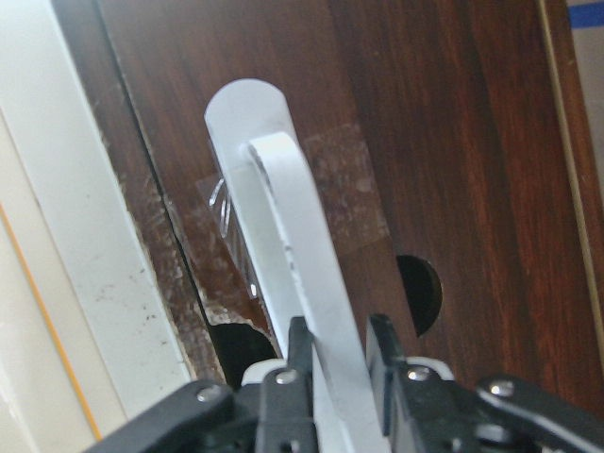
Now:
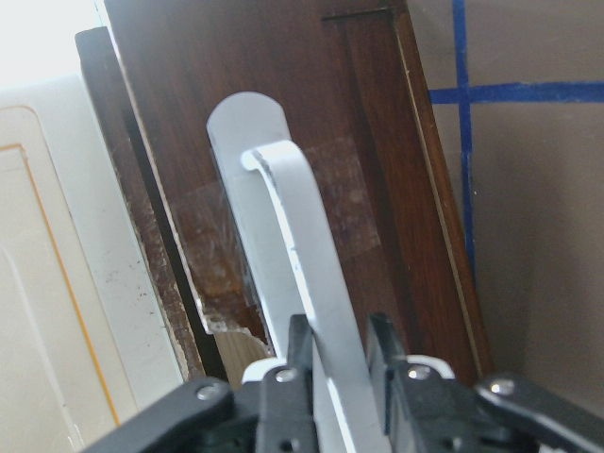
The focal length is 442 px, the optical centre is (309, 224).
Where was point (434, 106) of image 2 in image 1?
[576, 32]
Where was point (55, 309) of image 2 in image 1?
[24, 341]
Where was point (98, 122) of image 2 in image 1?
[72, 59]
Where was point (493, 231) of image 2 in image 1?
out of view
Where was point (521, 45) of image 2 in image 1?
out of view
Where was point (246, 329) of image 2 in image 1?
moved
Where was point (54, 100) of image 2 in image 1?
[2, 25]
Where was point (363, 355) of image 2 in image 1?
moved
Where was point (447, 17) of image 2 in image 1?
out of view
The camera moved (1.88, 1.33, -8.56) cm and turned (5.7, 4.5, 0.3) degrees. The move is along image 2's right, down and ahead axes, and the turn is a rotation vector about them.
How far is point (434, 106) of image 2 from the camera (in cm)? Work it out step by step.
Same point in image 1: (576, 32)
Lens distortion: small
Corrected for the turn = (576, 32) rotated by (-5.7, -4.5, -0.3) degrees = (521, 88)
Parallax in x = 521 − 434 = 87 px
Pixels from centre = 521 − 309 = 212 px
Depth = (focal length × move right − pixels from centre × move ahead) / parallax = (442 × 1.88 − 212 × (-8.56)) / 87 = (830.96 − (-1814.72)) / 87 = 2645.68 / 87 = 30.4 cm
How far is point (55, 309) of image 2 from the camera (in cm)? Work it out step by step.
Same point in image 1: (24, 341)
Lens distortion: small
Corrected for the turn = (24, 341) rotated by (-5.7, -4.5, -0.3) degrees = (-38, 400)
Parallax in x = -38 − 55 = -93 px
Pixels from centre = -38 − 309 = -347 px
Depth = (focal length × move right − pixels from centre × move ahead) / parallax = (442 × 1.88 − (-347) × (-8.56)) / (-93) = (830.96 − 2970.32) / (-93) = -2139.36 / (-93) = 23.0 cm
